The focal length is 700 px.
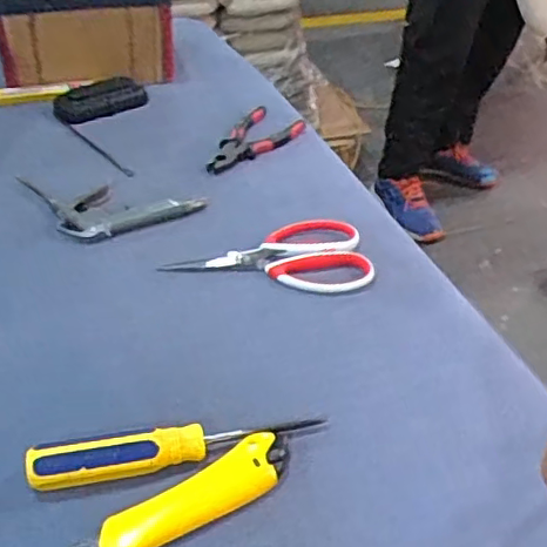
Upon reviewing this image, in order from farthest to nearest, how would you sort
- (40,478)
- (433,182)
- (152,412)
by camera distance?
(433,182), (152,412), (40,478)

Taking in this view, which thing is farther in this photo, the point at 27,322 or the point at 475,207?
the point at 475,207

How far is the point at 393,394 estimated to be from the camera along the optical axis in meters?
0.539

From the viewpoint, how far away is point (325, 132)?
2265 mm

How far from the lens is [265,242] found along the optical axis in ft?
2.154

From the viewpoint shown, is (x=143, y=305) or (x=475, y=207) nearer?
(x=143, y=305)

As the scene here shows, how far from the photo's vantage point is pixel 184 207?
701mm

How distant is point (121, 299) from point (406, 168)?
1609mm

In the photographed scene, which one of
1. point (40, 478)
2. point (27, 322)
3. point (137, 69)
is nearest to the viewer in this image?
point (40, 478)

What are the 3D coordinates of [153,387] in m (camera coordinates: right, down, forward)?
(-0.091, 0.086, 0.526)

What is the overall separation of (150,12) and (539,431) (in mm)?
679

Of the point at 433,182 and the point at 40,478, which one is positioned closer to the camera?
the point at 40,478

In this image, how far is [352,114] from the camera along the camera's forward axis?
238.1cm

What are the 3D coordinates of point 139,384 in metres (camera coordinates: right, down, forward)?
(-0.102, 0.084, 0.529)

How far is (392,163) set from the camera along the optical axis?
81.16 inches

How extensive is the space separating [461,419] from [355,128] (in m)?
1.900

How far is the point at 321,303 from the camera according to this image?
0.607m

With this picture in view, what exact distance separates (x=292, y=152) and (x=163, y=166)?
0.154 metres

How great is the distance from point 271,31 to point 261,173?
51.97 inches

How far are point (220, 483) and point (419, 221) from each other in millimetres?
1656

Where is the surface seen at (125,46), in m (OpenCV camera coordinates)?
(-0.194, -0.297, 0.922)

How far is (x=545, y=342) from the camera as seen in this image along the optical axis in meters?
1.649

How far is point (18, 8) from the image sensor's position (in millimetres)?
817
